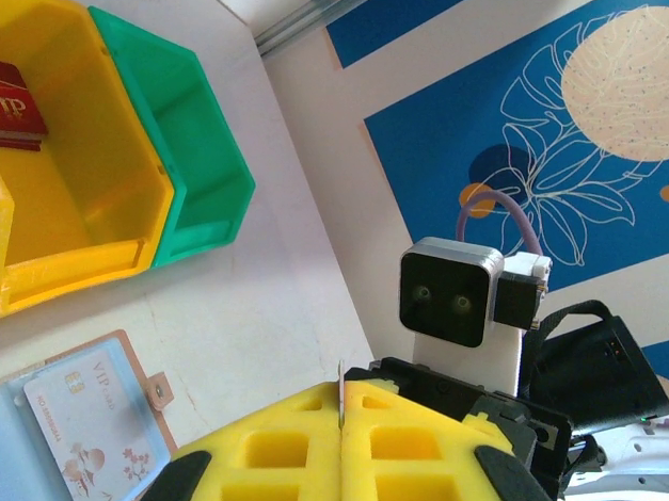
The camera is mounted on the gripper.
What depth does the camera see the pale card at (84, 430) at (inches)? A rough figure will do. around 10 inches
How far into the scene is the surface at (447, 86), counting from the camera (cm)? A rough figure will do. around 76 centimeters
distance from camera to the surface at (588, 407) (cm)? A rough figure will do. around 22 centimeters
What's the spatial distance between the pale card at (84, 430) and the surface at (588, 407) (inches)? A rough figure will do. around 11 inches
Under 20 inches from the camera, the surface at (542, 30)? no
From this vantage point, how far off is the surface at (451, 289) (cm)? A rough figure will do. around 18 centimeters
